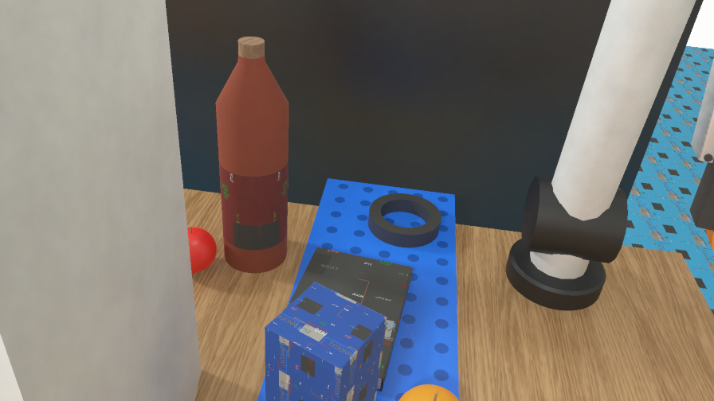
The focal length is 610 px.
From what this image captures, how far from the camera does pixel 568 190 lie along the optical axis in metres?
0.752

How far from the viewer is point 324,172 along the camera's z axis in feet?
4.193

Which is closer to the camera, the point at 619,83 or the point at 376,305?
the point at 619,83

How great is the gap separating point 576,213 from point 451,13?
475mm

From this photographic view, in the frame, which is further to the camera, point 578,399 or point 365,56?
point 365,56

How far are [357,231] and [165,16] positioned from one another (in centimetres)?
52.3

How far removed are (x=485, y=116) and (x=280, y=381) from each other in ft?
2.617

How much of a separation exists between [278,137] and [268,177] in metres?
0.053

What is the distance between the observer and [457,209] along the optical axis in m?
1.289

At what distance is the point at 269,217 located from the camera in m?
0.795

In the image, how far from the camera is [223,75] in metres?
1.187

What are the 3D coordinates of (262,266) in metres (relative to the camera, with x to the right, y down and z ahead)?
(-0.129, 0.089, 0.834)

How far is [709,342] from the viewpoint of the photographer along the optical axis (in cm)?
79.1

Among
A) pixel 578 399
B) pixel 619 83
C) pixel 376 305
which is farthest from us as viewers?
pixel 376 305

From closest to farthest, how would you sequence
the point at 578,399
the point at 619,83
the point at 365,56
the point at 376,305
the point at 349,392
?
the point at 349,392 → the point at 619,83 → the point at 578,399 → the point at 376,305 → the point at 365,56

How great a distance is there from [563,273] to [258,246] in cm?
40.8

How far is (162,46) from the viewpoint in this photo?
460 mm

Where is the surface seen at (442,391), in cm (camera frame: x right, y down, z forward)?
(8.5, 19.0, 60.8)

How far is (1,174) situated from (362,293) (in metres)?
0.592

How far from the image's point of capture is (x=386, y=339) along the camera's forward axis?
0.721 m

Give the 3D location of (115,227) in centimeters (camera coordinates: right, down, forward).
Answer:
(-14.3, 1.6, 36.2)

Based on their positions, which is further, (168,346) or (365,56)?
(365,56)

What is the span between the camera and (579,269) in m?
0.817
